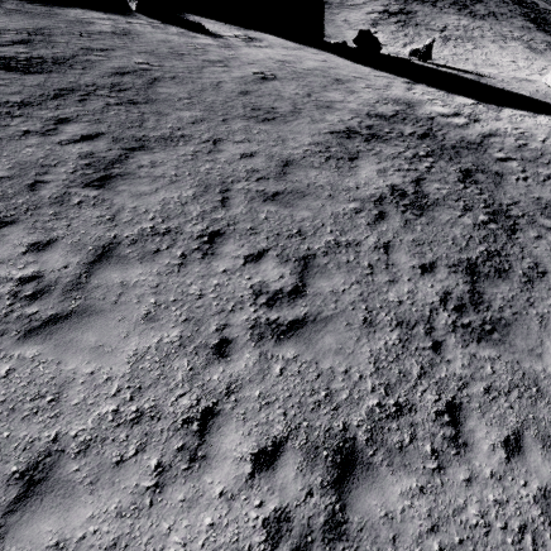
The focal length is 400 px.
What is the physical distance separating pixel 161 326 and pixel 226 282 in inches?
62.1

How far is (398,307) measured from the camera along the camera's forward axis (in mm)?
8366

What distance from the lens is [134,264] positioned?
807 centimetres

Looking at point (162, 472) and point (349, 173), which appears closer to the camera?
point (162, 472)

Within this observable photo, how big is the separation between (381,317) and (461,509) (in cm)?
347

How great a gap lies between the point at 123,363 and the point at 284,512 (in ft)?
10.8

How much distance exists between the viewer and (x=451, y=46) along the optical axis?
4459 cm

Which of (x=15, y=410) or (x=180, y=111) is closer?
(x=15, y=410)

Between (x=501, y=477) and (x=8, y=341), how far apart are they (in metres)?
7.96

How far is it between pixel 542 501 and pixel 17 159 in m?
12.3

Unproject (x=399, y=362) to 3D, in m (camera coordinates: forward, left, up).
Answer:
(7.41, -2.31, -1.59)

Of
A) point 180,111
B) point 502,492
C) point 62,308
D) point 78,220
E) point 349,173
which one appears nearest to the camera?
point 502,492

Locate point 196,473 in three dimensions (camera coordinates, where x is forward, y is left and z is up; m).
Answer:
(5.64, 1.06, -2.68)

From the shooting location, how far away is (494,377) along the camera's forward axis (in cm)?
748

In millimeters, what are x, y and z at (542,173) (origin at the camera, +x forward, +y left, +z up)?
(13990, -9636, 3676)

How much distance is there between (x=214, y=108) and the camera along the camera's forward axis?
42.9 ft

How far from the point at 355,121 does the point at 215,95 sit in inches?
197

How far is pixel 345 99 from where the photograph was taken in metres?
15.8

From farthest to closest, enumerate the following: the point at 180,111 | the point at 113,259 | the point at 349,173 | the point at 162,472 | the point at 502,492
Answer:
the point at 180,111, the point at 349,173, the point at 113,259, the point at 502,492, the point at 162,472

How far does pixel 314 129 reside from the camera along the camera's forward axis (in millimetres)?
13272

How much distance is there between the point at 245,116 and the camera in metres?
13.1

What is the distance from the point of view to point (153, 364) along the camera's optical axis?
21.9 ft

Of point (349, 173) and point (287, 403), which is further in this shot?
point (349, 173)
